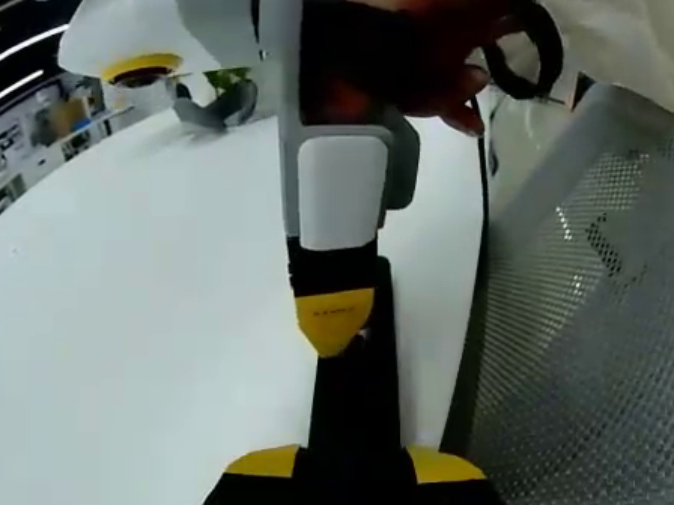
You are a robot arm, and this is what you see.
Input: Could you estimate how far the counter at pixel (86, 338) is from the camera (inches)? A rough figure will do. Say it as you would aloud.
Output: seven inches
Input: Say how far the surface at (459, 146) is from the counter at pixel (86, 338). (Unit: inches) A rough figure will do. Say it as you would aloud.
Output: eighteen inches
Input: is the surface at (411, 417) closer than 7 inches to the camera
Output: yes
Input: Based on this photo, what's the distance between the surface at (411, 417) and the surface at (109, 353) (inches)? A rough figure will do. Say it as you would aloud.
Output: seven inches
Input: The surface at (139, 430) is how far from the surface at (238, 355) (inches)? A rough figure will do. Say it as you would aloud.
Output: three inches
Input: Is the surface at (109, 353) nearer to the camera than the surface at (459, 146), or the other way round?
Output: the surface at (109, 353)
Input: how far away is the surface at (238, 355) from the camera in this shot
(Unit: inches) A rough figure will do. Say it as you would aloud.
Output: six inches
